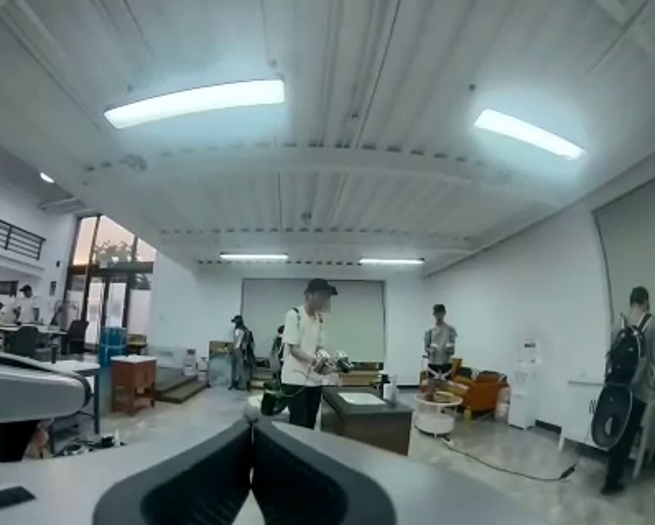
Q1. Which is further into the scene, the spot at pixel 399,247 or the spot at pixel 191,410?
A1. The spot at pixel 399,247 is the farther one.

Q2. Could you estimate how far the spot at pixel 282,244 is from the camera? Answer in m.
A2. I'd estimate 4.16 metres.

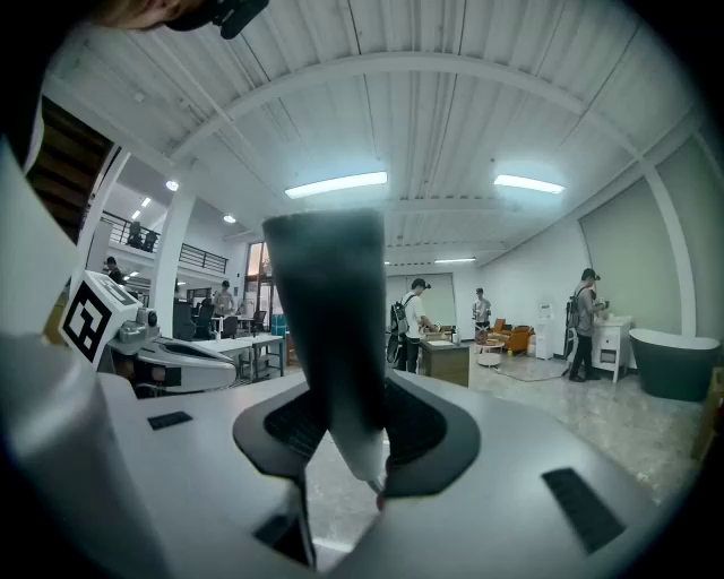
Q3. Which is further into the scene, the spot at pixel 253,221 or the spot at pixel 449,247?
A3. The spot at pixel 449,247 is the farther one.

Q4. Could you estimate how far the spot at pixel 496,267 is from the camera? Answer in m.
A4. I'd estimate 4.44 metres.

